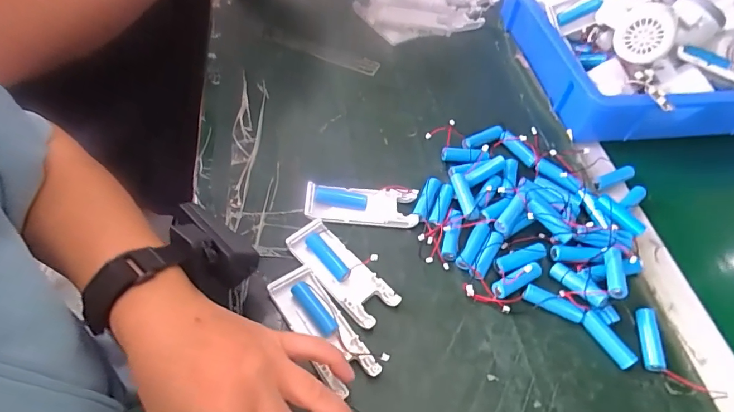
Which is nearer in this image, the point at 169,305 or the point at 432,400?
the point at 169,305

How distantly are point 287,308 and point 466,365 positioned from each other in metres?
0.150

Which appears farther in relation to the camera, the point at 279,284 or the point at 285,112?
the point at 285,112

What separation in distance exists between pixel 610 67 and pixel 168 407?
509 millimetres

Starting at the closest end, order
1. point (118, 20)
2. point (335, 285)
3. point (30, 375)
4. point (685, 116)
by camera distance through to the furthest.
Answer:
1. point (30, 375)
2. point (335, 285)
3. point (685, 116)
4. point (118, 20)

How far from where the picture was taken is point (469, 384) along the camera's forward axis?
1.119 feet

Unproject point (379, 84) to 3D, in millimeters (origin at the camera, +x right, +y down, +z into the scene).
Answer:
(15, -148, 539)

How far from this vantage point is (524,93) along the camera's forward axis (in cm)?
53.5

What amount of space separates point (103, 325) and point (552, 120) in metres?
0.475

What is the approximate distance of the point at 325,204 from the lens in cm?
42.0

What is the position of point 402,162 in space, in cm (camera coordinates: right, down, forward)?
(3.8, -4.7, 46.9)

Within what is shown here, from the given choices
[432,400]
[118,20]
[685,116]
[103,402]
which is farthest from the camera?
[118,20]

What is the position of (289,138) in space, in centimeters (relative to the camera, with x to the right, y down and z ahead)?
(-8.3, -7.3, 47.5)

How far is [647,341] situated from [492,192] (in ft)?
0.592

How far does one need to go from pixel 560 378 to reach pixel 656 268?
0.516 feet

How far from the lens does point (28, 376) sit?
9.33 inches

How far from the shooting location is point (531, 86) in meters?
0.542

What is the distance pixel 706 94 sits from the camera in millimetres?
455

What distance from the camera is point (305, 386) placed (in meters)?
0.280

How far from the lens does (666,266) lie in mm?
420

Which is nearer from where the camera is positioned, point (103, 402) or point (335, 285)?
point (103, 402)

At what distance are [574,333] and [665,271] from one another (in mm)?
124

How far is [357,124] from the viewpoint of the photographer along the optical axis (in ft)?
1.621
